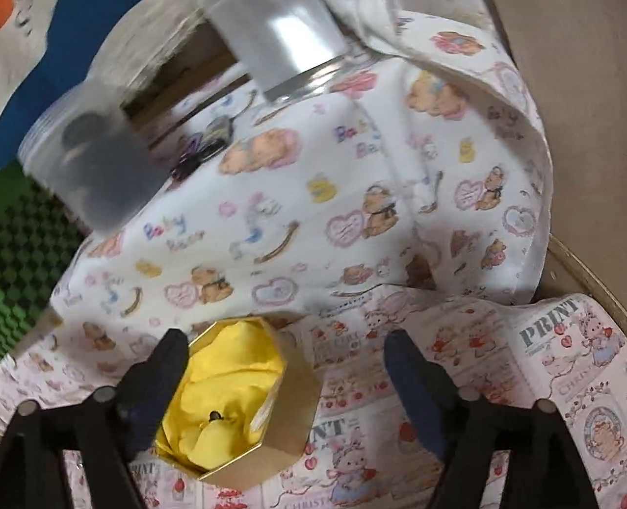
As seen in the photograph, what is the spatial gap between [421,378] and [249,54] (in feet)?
0.683

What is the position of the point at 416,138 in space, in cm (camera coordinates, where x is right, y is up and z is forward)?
(6.1, 6.7, 15.9)

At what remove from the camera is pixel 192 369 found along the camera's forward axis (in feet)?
0.706

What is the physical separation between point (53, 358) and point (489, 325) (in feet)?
1.342

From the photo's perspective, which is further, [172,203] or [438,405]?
[172,203]

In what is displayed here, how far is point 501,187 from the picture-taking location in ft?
0.663

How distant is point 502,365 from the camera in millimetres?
147

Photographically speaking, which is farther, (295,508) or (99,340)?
(99,340)

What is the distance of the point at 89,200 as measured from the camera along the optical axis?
0.170 meters

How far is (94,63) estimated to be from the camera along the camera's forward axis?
0.158m

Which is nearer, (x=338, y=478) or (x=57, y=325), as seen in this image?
(x=338, y=478)

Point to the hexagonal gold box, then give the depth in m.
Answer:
(290, 412), 0.152 m

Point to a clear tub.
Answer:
(103,162)

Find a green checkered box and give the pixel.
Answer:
[0, 280]

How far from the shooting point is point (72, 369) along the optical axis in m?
0.237

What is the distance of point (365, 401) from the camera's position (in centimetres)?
16.8

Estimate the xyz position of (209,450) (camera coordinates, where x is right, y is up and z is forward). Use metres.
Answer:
(-0.055, -0.110, 0.134)

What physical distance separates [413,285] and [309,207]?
0.386 ft

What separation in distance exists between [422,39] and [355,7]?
1.75 inches

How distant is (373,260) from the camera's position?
217 millimetres
